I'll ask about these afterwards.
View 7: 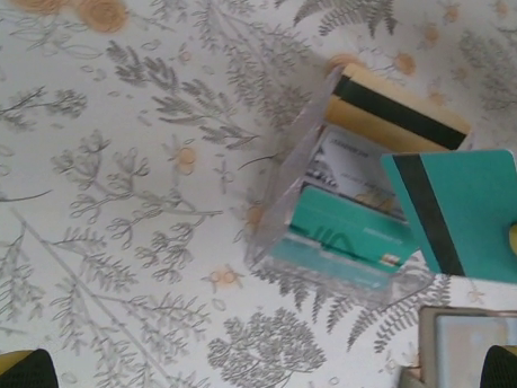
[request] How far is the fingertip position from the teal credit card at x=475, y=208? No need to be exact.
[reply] 0.14 m.
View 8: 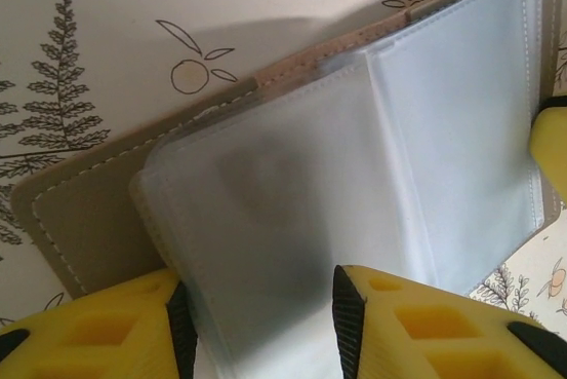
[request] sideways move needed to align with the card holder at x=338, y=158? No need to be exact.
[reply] Right: 0.02 m.
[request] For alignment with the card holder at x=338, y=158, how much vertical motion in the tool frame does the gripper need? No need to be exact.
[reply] Up: 0.02 m.
